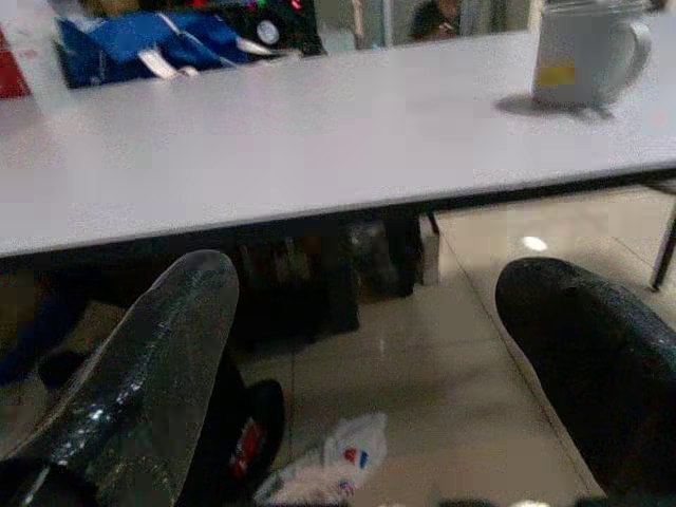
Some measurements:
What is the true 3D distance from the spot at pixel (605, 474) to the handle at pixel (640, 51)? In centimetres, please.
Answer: roughly 39.7 centimetres
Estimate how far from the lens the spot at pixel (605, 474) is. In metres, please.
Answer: It's about 0.071 metres away.
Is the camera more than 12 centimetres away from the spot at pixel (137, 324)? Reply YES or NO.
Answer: NO.
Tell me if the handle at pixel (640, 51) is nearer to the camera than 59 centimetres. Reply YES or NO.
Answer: YES.
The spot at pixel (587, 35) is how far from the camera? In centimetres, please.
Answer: The depth is 36.8 centimetres.
